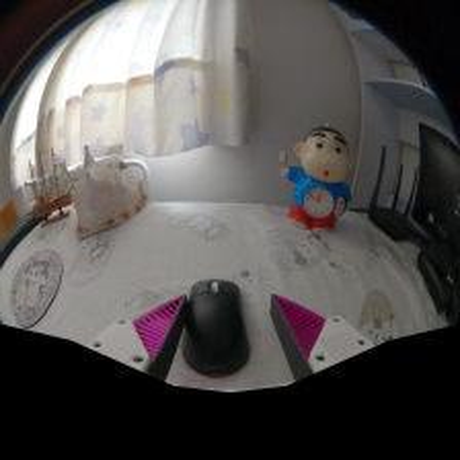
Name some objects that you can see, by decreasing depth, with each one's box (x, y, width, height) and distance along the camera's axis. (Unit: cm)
cartoon boy figurine: [281, 125, 72, 107], 31.8 cm
white conch shell: [72, 146, 74, 92], 29.5 cm

